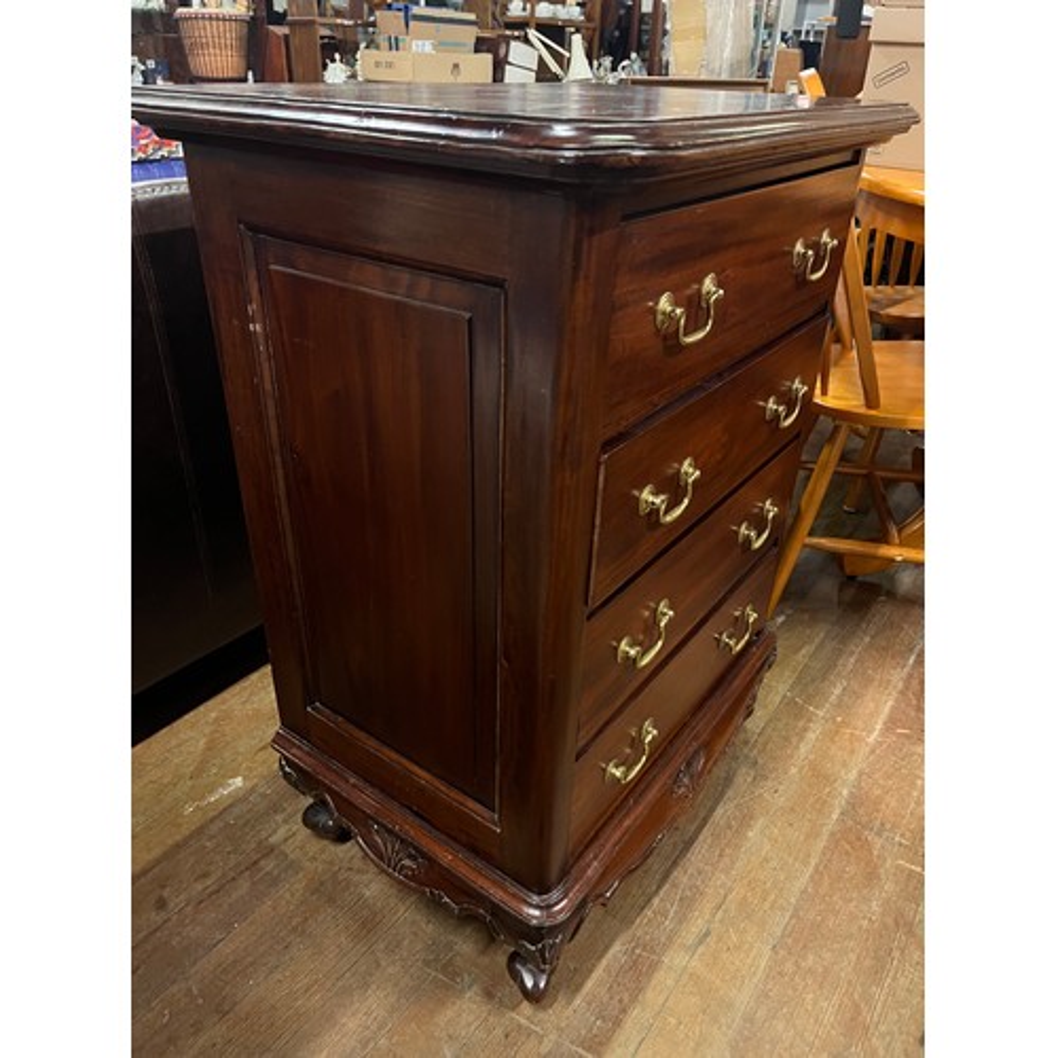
**Which is greater in size, the raised wood panel or the mahogany chest of drawers? Format: JSON**
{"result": "mahogany chest of drawers"}

**Would a 0.8 feet slot accommodate the mahogany chest of drawers widthwise? Format: JSON**
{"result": false}

**Depth of the raised wood panel from the viewer? I need it in feet. Format: JSON**
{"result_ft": 4.1}

**From where this photo was taken, how far away is the mahogany chest of drawers? I need it in feet. Format: JSON**
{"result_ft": 3.7}

